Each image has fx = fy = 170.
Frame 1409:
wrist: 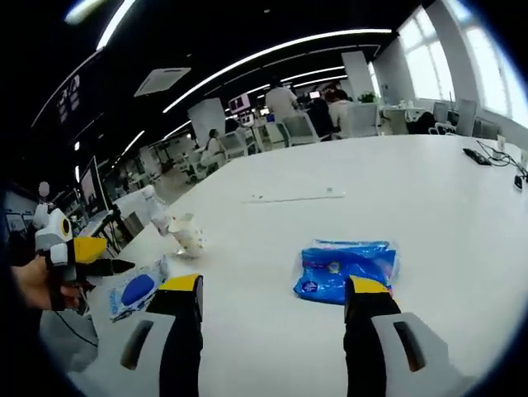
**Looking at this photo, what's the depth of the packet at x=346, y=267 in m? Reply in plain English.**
The packet at x=346, y=267 is at a depth of 0.207 metres.

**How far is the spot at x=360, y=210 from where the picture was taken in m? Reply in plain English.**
From the viewpoint of this photo, the spot at x=360, y=210 is 0.323 metres away.

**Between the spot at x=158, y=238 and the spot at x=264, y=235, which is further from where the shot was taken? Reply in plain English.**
Looking at the spot at x=264, y=235 and the spot at x=158, y=238, the one further back is the spot at x=158, y=238.

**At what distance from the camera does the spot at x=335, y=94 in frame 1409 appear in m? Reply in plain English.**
Relative to the camera, the spot at x=335, y=94 in frame 1409 sits at a depth of 1.840 metres.

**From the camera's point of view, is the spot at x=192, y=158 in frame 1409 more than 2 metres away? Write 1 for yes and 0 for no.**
1

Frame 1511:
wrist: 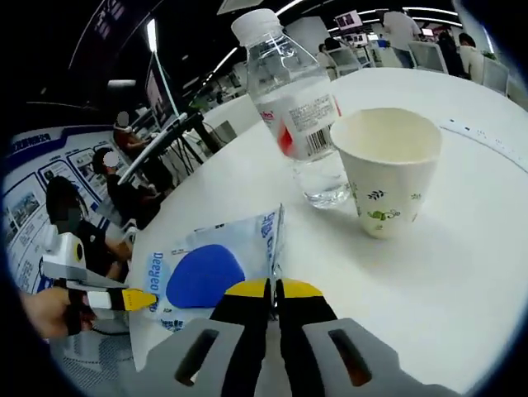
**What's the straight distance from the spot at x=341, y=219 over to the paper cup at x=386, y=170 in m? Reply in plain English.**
The real-world distance between the spot at x=341, y=219 and the paper cup at x=386, y=170 is approximately 0.089 metres.

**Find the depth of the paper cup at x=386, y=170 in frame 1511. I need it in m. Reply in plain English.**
From where the picture was taken, the paper cup at x=386, y=170 in frame 1511 is about 0.065 metres away.

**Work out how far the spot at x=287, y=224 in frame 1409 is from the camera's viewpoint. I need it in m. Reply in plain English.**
The estimated depth of the spot at x=287, y=224 in frame 1409 from the camera is 0.360 metres.

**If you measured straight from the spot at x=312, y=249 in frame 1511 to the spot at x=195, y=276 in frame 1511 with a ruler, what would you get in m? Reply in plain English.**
The 3D distance between the spot at x=312, y=249 in frame 1511 and the spot at x=195, y=276 in frame 1511 comes to 0.123 metres.

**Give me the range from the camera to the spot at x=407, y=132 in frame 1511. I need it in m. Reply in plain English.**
The camera is separated from the spot at x=407, y=132 in frame 1511 by 0.080 metres.

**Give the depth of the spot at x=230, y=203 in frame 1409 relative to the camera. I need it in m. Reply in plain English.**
The spot at x=230, y=203 in frame 1409 lies at roughly 0.538 metres from the camera.

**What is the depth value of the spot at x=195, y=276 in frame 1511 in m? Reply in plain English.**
Measured from the camera, the spot at x=195, y=276 in frame 1511 is 0.159 metres away.

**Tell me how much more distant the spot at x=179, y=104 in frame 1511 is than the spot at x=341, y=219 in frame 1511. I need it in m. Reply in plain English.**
The distance from the camera to the spot at x=179, y=104 in frame 1511 exceeds that to the spot at x=341, y=219 in frame 1511 by 0.237 metres.

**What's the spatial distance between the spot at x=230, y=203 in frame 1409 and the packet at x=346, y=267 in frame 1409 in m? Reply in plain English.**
The Euclidean distance from the spot at x=230, y=203 in frame 1409 to the packet at x=346, y=267 in frame 1409 measures 0.412 metres.

